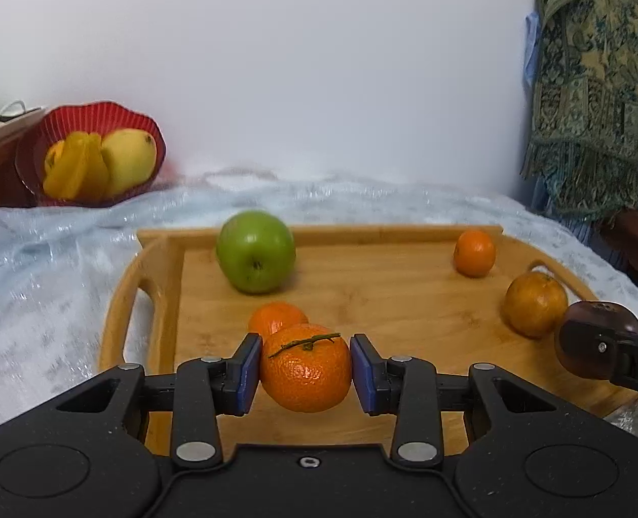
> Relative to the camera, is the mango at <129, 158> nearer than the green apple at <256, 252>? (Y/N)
N
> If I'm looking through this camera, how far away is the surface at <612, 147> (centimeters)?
Somewhere near 61.0 centimeters.
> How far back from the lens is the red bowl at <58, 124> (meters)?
Maybe 0.434 meters.
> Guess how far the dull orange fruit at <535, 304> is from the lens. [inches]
9.6 inches, roughly.
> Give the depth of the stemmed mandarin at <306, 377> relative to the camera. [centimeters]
About 12.6 centimeters.
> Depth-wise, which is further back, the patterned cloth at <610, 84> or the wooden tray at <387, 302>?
The patterned cloth, I'd say.
